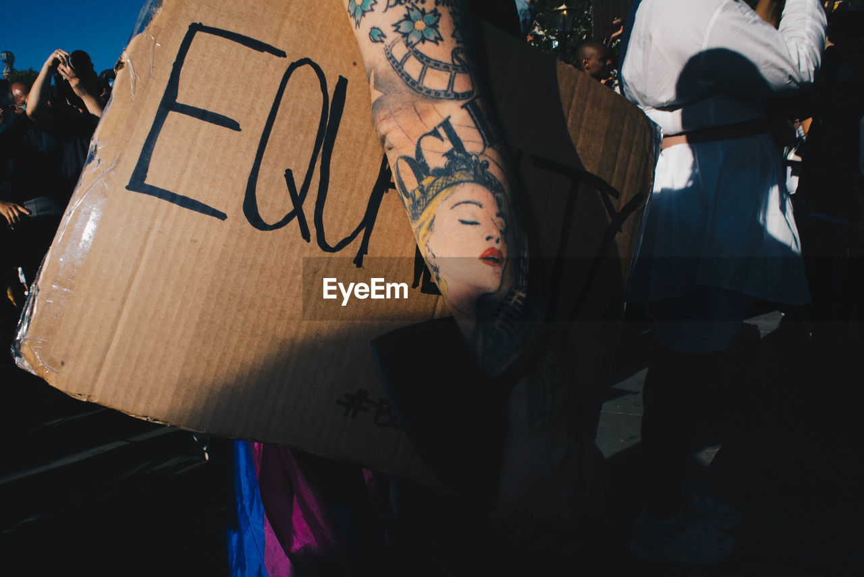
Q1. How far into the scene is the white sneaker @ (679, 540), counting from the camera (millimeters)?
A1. ~1630mm

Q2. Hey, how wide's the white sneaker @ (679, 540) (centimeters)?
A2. ~12.4cm

